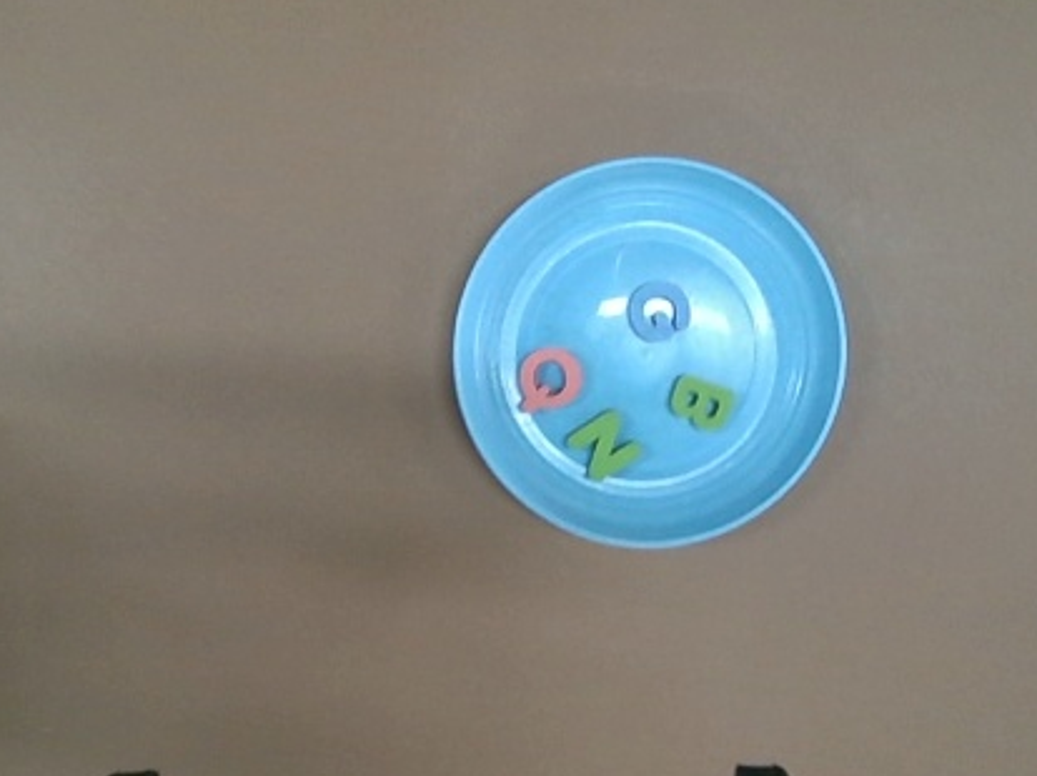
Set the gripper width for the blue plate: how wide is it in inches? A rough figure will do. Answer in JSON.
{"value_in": 8}

